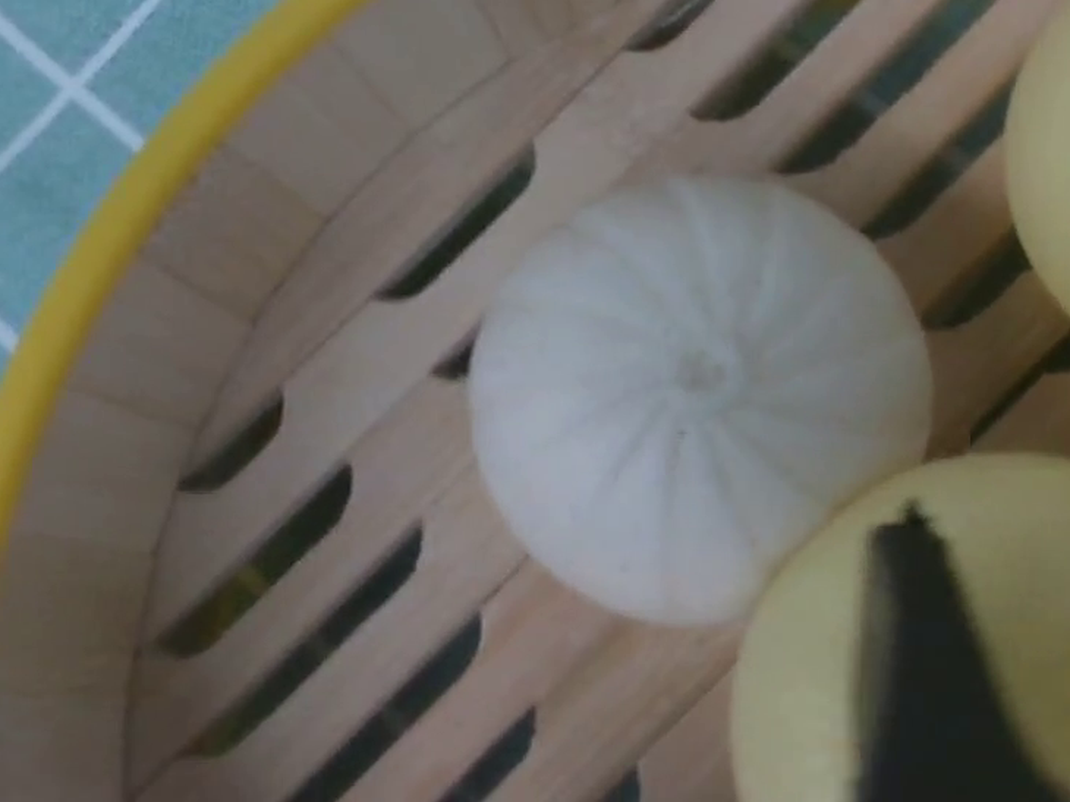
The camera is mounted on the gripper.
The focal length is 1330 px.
open gripper how much for the white pleated bun (centimeters)?
roughly 5.2 cm
Measure the straight-line distance from the steamer basket near (52, 311) to the white pleated bun near (695, 384). [centimeters]
7.4 cm or so.
distance from camera to the white pleated bun (centimeters)?
Around 14.1 cm.
